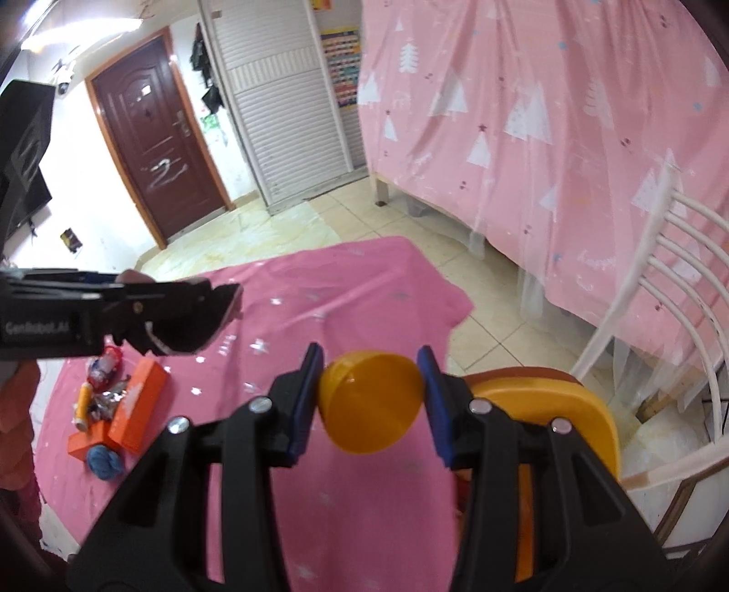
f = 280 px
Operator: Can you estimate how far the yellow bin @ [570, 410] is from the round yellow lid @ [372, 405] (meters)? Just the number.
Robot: 0.291
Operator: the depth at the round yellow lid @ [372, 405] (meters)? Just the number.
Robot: 0.091
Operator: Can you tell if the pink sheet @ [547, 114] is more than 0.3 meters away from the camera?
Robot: yes
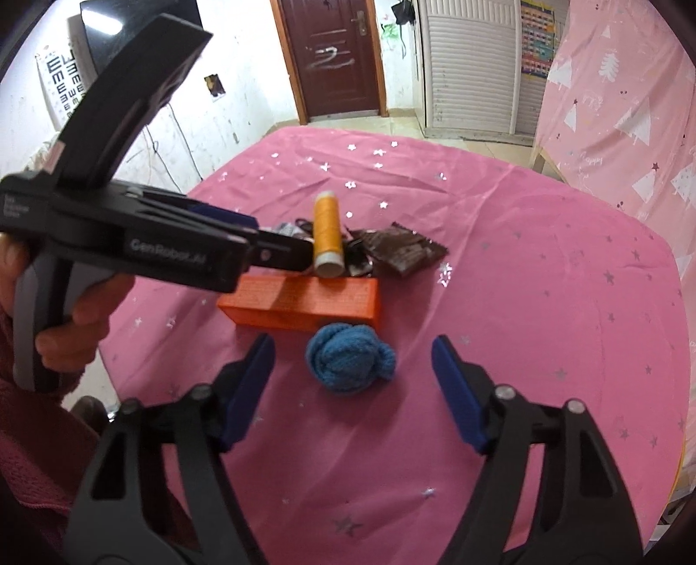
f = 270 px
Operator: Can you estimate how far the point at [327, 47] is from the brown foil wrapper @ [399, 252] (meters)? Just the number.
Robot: 2.711
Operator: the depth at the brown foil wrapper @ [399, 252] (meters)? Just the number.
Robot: 0.152
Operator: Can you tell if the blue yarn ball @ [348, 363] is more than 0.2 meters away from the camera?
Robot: no
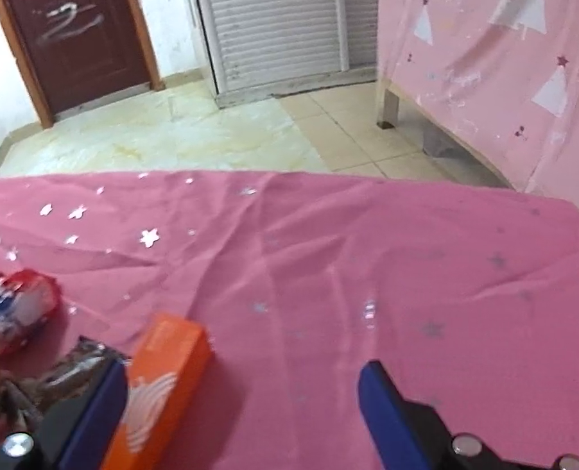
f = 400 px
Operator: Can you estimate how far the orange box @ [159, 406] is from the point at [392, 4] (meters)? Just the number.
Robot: 1.674
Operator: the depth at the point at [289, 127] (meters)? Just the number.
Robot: 1.880
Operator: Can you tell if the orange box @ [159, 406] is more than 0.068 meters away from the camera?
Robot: yes
